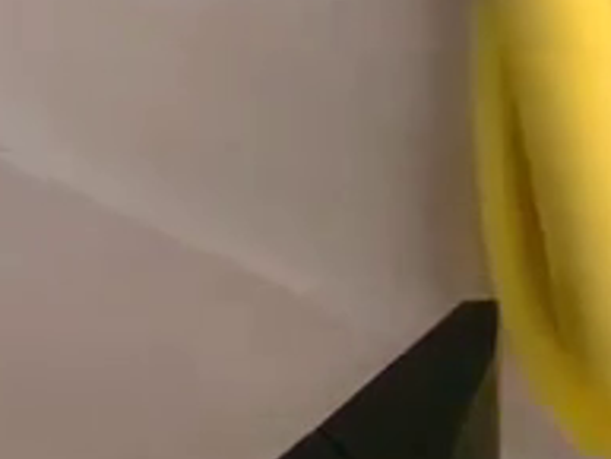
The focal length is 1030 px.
**When you look at this picture and think about how far things are from the camera, which would you say is nearer, the spot at pixel 125,381 or the spot at pixel 489,49?
A: the spot at pixel 489,49
B: the spot at pixel 125,381**
A

**Depth to the yellow pen at 552,7, please.
A: 9 centimeters
B: 16 centimeters**
A

**Depth reading at the spot at pixel 530,140?
A: 7 centimeters
B: 10 centimeters**
B

**Depth to the spot at pixel 517,267, please.
A: 5 centimeters
B: 2 centimeters
C: 11 centimeters**
C

**Does the spot at pixel 175,11 lie beyond 5.4 centimeters of the camera?
A: No
B: Yes**
B

**What's the depth of the spot at pixel 213,36 in this frame?
A: 20 centimeters
B: 11 centimeters
C: 65 centimeters
D: 36 centimeters**
B

**The spot at pixel 365,80 is less than 16 centimeters from camera, true?
A: Yes
B: No**
A

**How far is the spot at pixel 365,80 away from the spot at pixel 530,140? Roughly is fine.**
2 centimeters

